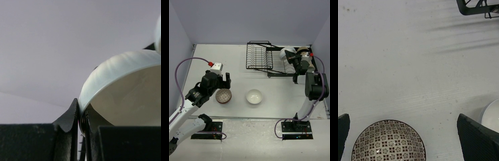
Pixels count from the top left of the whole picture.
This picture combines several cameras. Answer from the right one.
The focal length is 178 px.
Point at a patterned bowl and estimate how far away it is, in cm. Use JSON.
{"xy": [388, 157], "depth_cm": 32.4}
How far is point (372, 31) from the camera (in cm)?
39.2
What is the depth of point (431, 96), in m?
0.376
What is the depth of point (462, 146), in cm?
13.3
